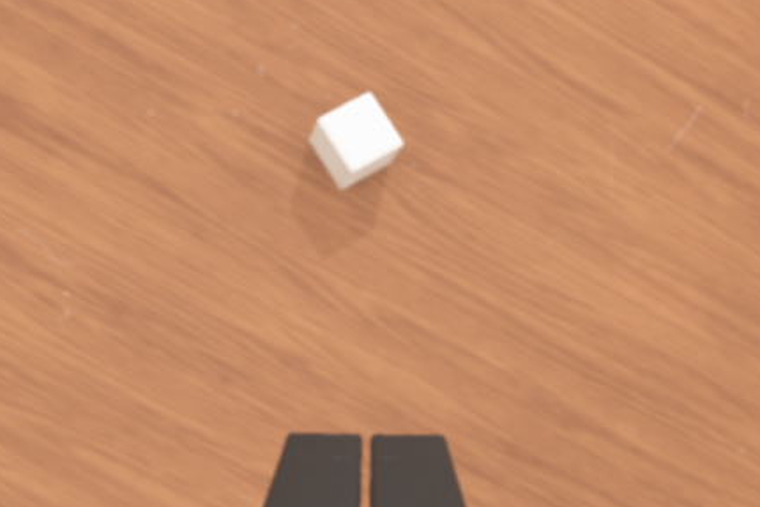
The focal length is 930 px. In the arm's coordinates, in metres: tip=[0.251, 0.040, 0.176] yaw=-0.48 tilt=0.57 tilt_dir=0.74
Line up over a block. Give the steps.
Block: pixel (354, 140)
Spot straight below the gripper: (222, 488)
Gap right in the picture ≈ 0.045 m
Gap up in the picture ≈ 0.143 m
Picture right, in the arm's axes = (cos(yaw), sin(yaw)) = (cos(-0.48), sin(-0.48)) = (0.887, -0.462)
Picture up, in the arm's axes = (-sin(yaw), cos(yaw)) = (0.462, 0.887)
Move = gap right × picture right + gap up × picture up = 0.045 × (0.887, -0.462) + 0.143 × (0.462, 0.887) = (0.106, 0.106) m
Goal = tip + move = (0.251, 0.040) + (0.106, 0.106) = (0.357, 0.146) m
Distance to move = √(0.106² + 0.106²) = 0.150 m
Lined up to begin with (within 0.02 m)? 0.150 ≥ 0.02, so no
